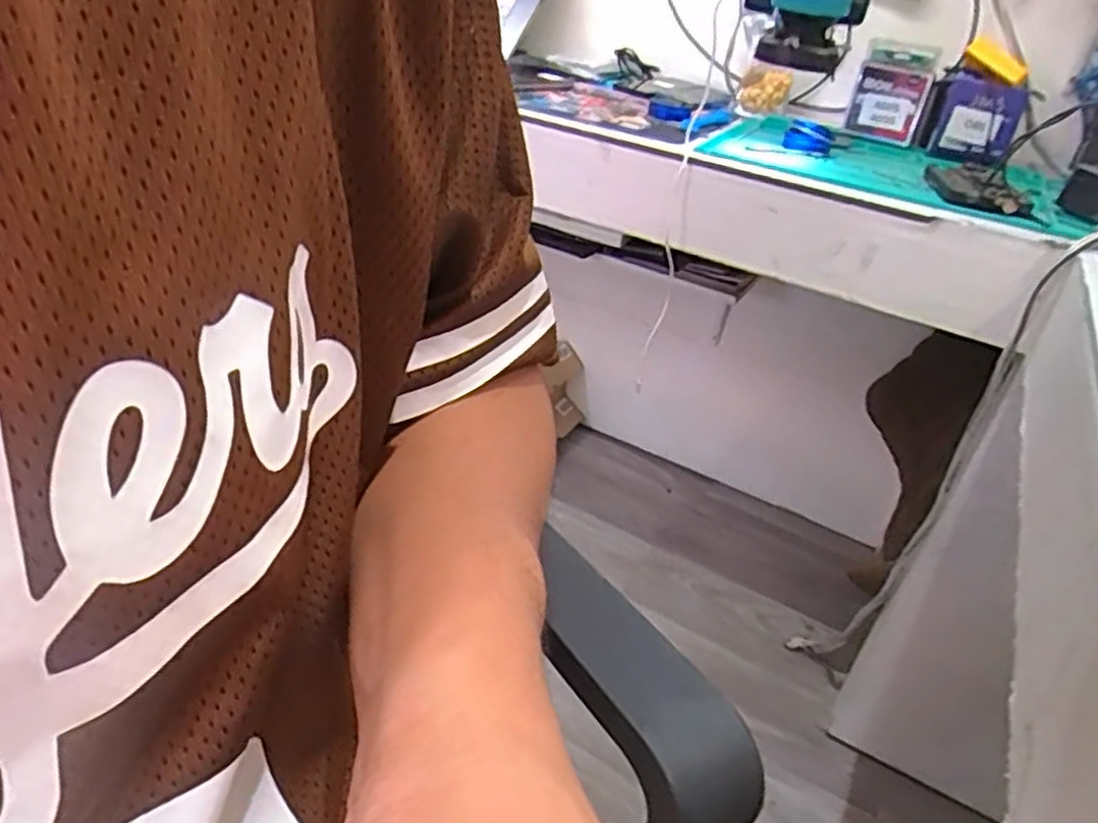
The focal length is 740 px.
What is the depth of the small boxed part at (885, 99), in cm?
90.6
